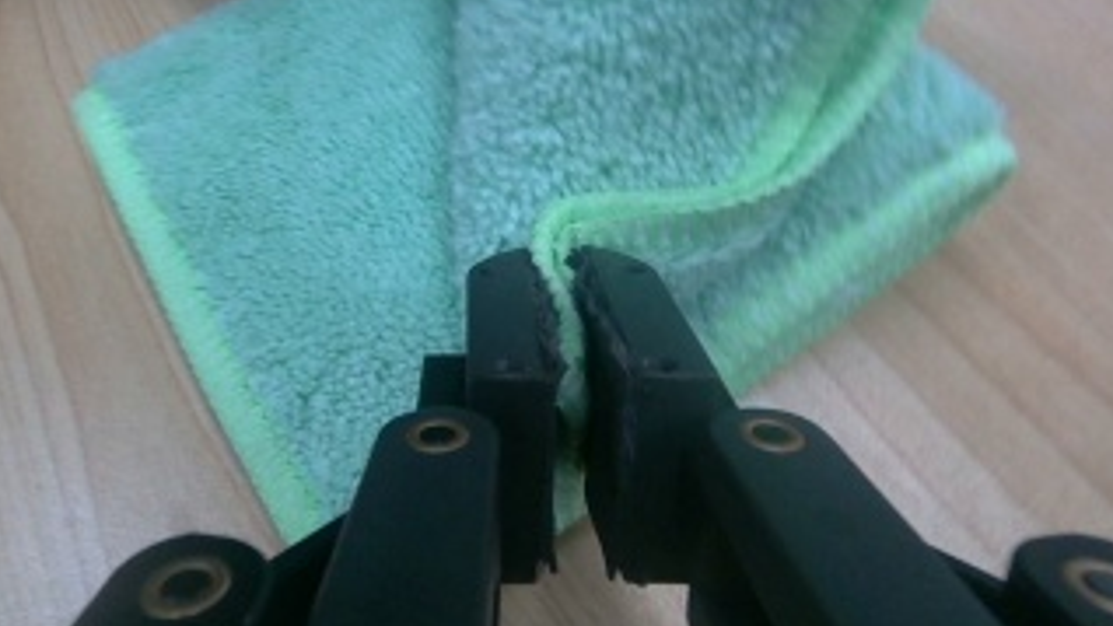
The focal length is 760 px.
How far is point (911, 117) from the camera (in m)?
0.107
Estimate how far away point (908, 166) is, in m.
0.103
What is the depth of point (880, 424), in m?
0.118
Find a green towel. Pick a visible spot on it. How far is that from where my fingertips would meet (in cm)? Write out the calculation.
Where the fingertips would meet: pixel (548, 313), depth ≈ 11.2 cm
Green towel: pixel (628, 75), depth ≈ 10.9 cm
Forward = object depth - fingertip depth = 10.9 - 11.2 = -0.3 cm
Right of the fingertips ≈ 1.1 cm
Down from the fingertips ≈ -3.4 cm
Straight-line distance = sqrt(forward^2 + right^2 + down^2) = sqrt((-0.3)^2 + 1.1^2 + (-3.4)^2) = 3.6 cm
